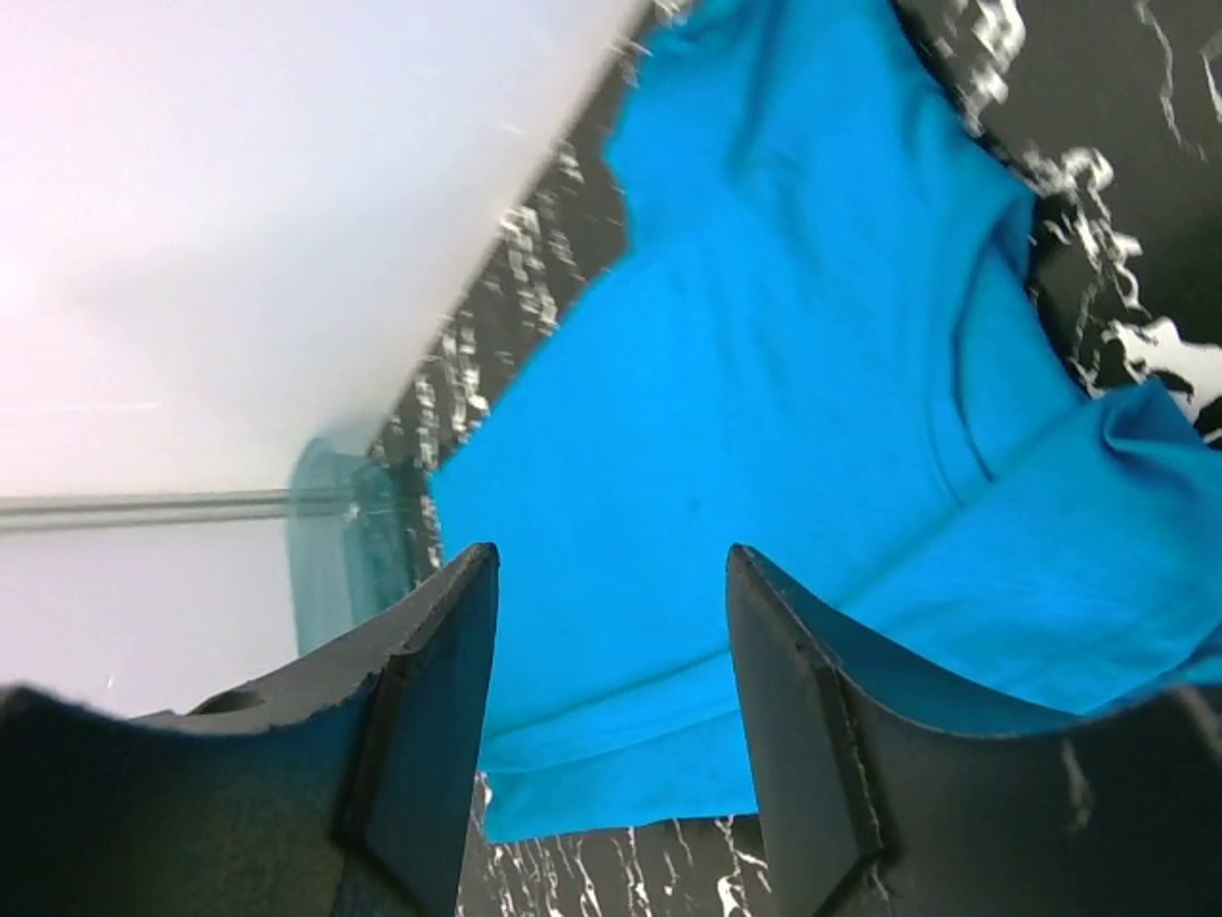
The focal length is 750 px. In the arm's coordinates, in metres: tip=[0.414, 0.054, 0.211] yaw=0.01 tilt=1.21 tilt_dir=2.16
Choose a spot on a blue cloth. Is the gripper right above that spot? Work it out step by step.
Blue cloth: at (812, 373)
Where the gripper would land: (1066, 527)
Error right in the picture: about -0.115 m
Error up in the picture: about 0.069 m
Picture right, in the arm's axes = (cos(yaw), sin(yaw)) = (cos(0.01), sin(0.01)) = (1.000, 0.010)
Picture up, in the arm's axes = (-sin(yaw), cos(yaw)) = (-0.010, 1.000)
Move = error right * picture right + error up * picture up = -0.115 * (1.000, 0.010) + 0.069 * (-0.010, 1.000) = (-0.116, 0.068) m
Goal = tip + move = (0.414, 0.054) + (-0.116, 0.068) = (0.298, 0.122) m
Length of the move = sqrt((-0.116)^2 + 0.068^2) = 0.134 m
Lined up (within 0.02 m)? 0.134 >= 0.02, so no
